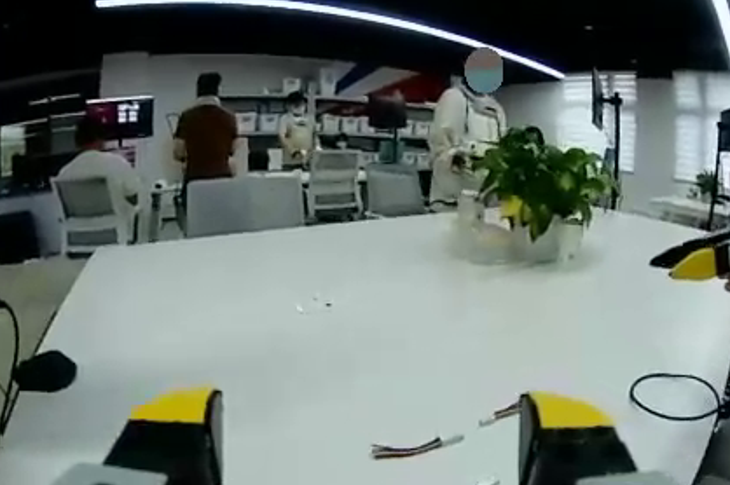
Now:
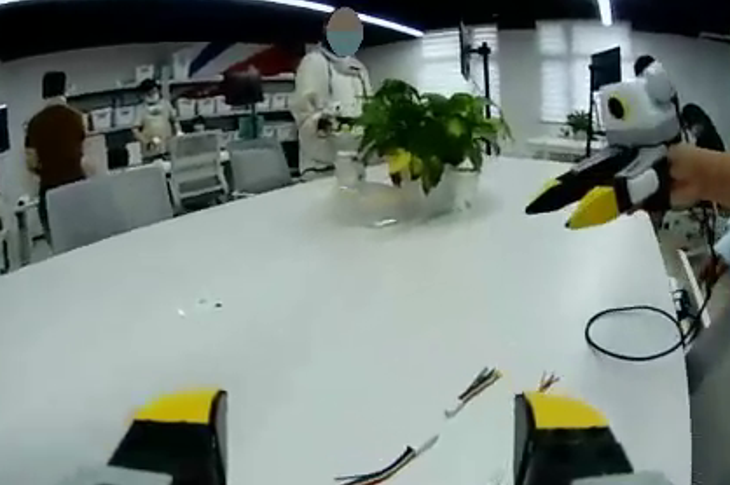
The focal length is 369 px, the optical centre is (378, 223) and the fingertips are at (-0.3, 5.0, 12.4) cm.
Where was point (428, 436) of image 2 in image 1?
[455, 433]
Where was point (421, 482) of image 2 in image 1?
[437, 465]
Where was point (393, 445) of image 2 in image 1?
[428, 433]
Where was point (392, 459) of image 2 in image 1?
[421, 442]
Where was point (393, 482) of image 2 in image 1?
[417, 459]
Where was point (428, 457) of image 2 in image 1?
[451, 450]
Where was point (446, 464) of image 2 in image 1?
[462, 458]
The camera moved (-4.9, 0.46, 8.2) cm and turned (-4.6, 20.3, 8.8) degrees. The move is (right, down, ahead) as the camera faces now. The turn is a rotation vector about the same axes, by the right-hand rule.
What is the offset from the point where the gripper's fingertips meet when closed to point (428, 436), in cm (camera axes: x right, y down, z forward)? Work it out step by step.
In image 1: (455, 433)
Lens distortion: too large to triangulate
Depth ≈ 26.3 cm
Right of the camera ≈ 4.1 cm
Down from the camera ≈ 17.4 cm
Offset = (right, down, depth) - fingertips = (4.1, 17.4, 26.3) - (-0.3, 5.0, 12.4) = (4.4, 12.4, 13.9) cm
Between the fingers? no
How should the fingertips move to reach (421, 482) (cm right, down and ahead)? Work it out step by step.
In image 1: (437, 465)
Lens distortion: too large to triangulate
Depth ≈ 21.8 cm
Right of the camera ≈ 3.2 cm
Down from the camera ≈ 18.8 cm
Offset = (right, down, depth) - fingertips = (3.2, 18.8, 21.8) - (-0.3, 5.0, 12.4) = (3.5, 13.8, 9.4) cm
Between the fingers? no
